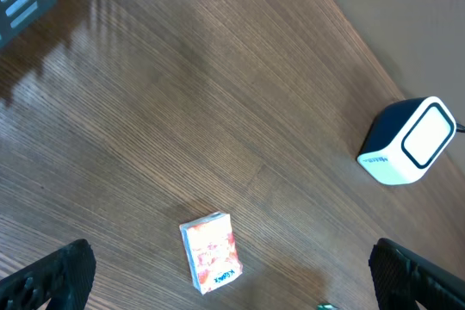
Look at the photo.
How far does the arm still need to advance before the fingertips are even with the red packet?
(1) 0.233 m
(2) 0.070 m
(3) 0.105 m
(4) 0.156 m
4
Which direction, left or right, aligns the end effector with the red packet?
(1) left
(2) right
1
